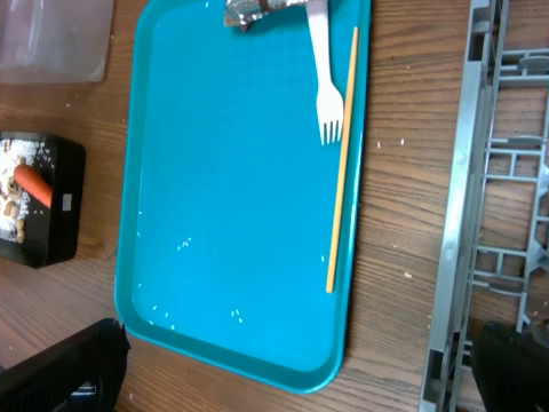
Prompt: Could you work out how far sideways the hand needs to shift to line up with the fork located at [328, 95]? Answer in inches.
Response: right 1.0 inches

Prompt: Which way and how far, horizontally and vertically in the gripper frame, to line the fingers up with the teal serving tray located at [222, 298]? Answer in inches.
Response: left 3.3 inches, down 7.2 inches

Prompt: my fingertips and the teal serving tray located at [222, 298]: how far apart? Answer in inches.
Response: ~12.5 inches

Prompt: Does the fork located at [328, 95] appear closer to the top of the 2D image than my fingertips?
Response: yes

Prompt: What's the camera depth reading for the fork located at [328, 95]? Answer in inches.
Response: ~13.3 inches

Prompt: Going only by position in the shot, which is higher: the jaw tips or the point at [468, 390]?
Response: the jaw tips

